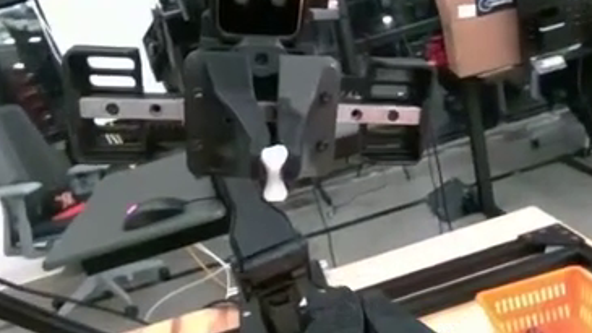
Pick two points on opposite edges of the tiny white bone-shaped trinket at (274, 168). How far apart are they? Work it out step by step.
True size ≈ 2.3 cm
Edge pixels: (274, 145), (274, 202)
Size in pixels = 202 - 145 = 57 px
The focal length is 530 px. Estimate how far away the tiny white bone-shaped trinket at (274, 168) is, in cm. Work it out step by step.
Distance = focal length * true size / size in pixels = 530 * 2.3 / 57 = 21.4 cm
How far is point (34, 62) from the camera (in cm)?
322.7
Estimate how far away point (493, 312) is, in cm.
53.5
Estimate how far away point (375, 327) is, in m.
0.09
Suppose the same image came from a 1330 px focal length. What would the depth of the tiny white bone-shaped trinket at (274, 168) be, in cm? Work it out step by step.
Distance = focal length * true size / size in pixels = 1330 * 2.3 / 57 = 53.7 cm
